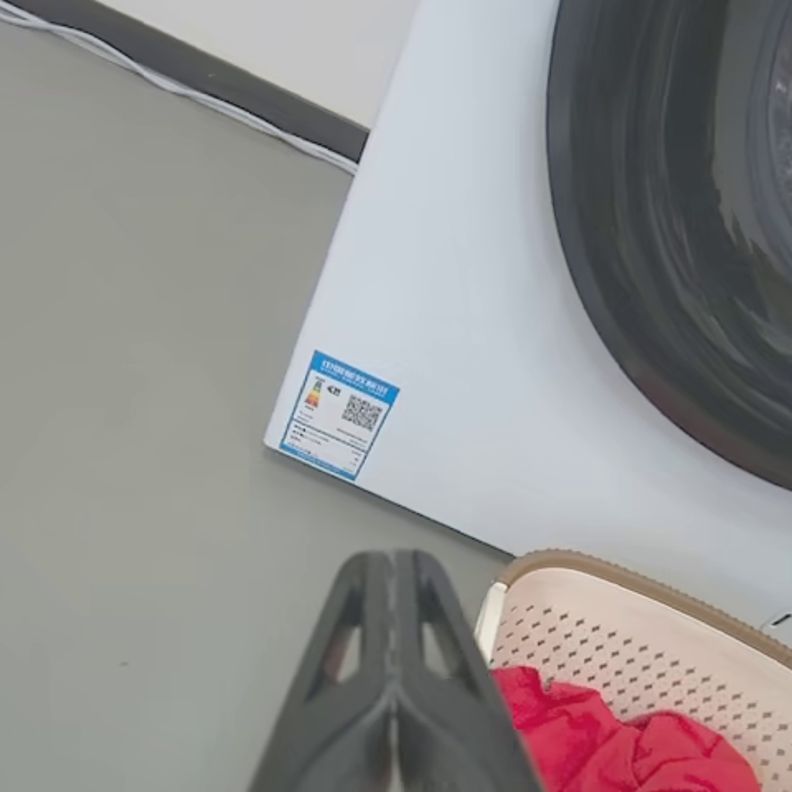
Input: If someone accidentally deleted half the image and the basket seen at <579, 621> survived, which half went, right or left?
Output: left
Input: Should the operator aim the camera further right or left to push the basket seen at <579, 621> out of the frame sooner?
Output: left
